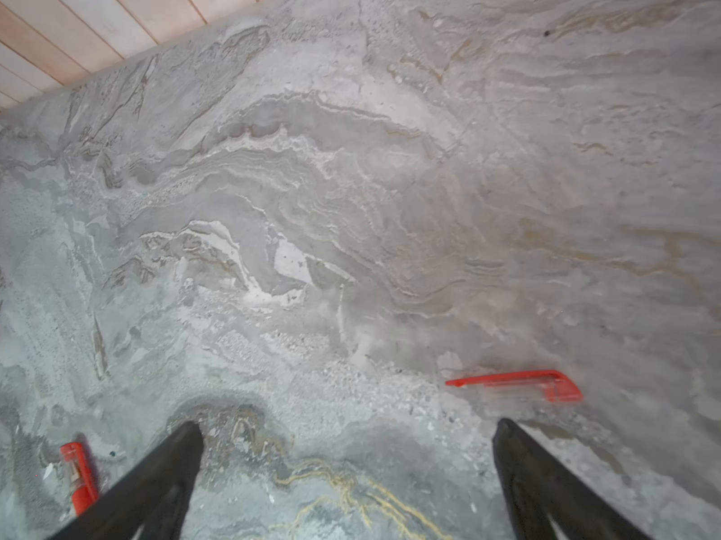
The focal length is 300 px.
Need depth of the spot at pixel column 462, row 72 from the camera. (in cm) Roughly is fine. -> roughly 18 centimeters
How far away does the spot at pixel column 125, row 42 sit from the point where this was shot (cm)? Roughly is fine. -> roughly 36 centimeters
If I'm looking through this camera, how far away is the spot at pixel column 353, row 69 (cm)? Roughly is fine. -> roughly 21 centimeters
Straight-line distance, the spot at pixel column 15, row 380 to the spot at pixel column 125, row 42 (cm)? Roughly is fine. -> roughly 37 centimeters
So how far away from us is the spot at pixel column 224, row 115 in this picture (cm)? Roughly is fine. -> roughly 25 centimeters
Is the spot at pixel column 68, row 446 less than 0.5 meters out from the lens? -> yes
